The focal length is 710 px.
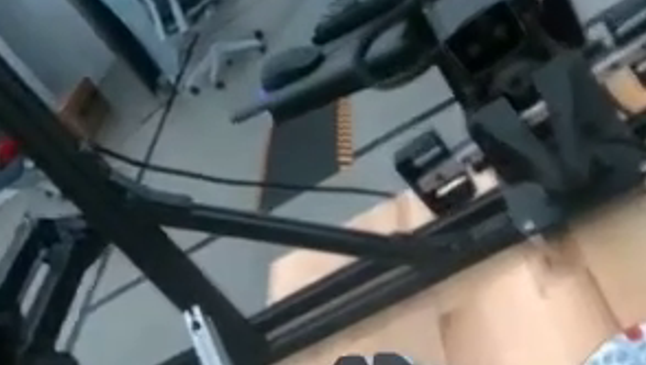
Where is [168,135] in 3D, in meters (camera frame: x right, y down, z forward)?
(-1.024, -0.300, 4.734)

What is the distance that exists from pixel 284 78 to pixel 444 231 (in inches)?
21.67

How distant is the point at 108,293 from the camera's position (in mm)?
3409

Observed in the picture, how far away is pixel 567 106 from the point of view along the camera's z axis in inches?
16.21

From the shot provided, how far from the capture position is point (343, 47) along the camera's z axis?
3.725 feet

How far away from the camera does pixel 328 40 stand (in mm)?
1173

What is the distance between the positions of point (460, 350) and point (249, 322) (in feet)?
0.779

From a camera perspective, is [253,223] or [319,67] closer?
[253,223]

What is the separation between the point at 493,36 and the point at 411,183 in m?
0.104

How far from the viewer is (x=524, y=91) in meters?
0.441

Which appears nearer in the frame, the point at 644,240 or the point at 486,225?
the point at 644,240

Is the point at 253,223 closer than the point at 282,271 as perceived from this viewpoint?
Yes

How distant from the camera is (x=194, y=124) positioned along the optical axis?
460.7 cm

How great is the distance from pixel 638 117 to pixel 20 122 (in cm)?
54.5

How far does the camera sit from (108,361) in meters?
2.854

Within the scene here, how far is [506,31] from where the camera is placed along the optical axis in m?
0.445

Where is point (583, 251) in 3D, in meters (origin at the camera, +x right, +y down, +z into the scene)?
(0.220, 0.060, 0.606)

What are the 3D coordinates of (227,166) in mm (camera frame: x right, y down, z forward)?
(-491, -76, 3664)

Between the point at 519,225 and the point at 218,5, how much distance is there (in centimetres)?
523.9

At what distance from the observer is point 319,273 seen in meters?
0.795

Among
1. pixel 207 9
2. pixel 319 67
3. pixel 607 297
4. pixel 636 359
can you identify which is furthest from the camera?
pixel 207 9

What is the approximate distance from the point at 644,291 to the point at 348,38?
2.326 feet

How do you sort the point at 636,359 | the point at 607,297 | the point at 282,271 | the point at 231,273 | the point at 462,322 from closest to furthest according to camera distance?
1. the point at 636,359
2. the point at 607,297
3. the point at 462,322
4. the point at 282,271
5. the point at 231,273
